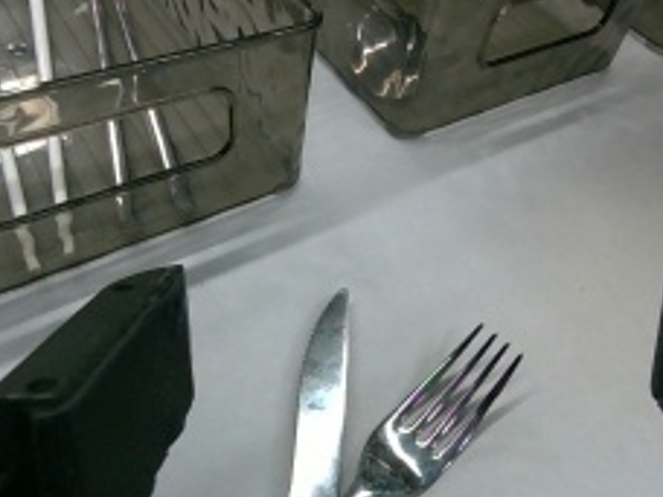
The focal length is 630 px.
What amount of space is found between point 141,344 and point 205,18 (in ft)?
0.790

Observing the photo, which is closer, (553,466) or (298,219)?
(553,466)

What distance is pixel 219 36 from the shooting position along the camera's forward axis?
0.925 feet

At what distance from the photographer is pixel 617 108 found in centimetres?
31.8

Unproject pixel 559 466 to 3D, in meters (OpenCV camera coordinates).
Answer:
(0.073, 0.070, 0.196)

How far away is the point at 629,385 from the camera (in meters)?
0.216

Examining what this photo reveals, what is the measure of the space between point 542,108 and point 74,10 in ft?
0.777

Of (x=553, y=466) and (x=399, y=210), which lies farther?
(x=399, y=210)

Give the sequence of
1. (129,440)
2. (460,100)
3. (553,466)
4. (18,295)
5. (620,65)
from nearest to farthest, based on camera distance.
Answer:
(129,440), (553,466), (18,295), (460,100), (620,65)

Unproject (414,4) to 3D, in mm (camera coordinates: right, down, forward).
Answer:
(32, -93, 238)

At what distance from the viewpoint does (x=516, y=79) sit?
0.965 ft

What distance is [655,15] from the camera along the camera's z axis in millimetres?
350

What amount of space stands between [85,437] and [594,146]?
11.22 inches

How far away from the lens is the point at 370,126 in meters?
0.290

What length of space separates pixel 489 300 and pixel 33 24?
0.247 meters

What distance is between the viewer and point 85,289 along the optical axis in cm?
22.2

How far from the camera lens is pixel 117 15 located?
31.9cm
